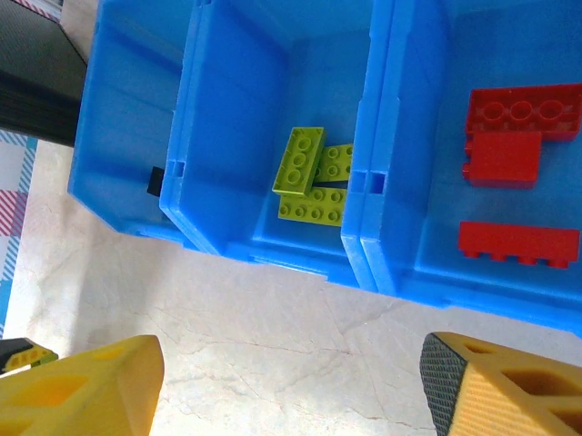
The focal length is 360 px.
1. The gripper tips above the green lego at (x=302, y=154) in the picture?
Nope.
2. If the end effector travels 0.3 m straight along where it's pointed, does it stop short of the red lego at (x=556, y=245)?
nope
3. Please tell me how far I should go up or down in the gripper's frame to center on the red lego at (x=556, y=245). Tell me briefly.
Go 0.035 m down.
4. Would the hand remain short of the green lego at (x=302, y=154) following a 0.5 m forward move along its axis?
nope
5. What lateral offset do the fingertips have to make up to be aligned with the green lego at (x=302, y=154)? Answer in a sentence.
To line the gripper up with the green lego at (x=302, y=154), it needs to move 0.011 m to the right.
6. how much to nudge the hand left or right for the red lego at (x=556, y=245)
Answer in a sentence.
In the left-right direction, the red lego at (x=556, y=245) is displaced from the claw by 0.159 m to the right.
